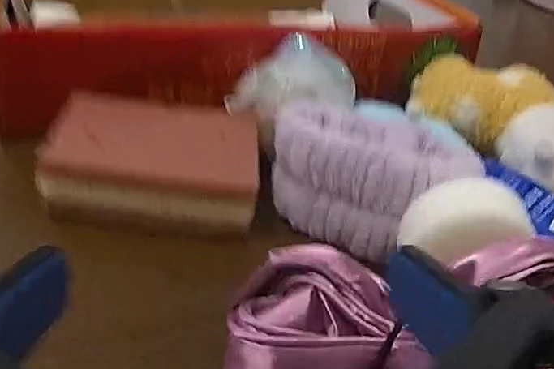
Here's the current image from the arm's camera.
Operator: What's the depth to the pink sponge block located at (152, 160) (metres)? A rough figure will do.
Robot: 0.27 m
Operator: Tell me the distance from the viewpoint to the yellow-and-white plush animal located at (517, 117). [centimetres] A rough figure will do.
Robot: 33 cm
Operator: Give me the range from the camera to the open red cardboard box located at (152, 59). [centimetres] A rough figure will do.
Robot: 33 cm
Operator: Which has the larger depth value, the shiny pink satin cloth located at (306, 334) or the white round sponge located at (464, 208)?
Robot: the white round sponge
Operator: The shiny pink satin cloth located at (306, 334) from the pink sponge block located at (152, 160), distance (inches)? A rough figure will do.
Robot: 5 in
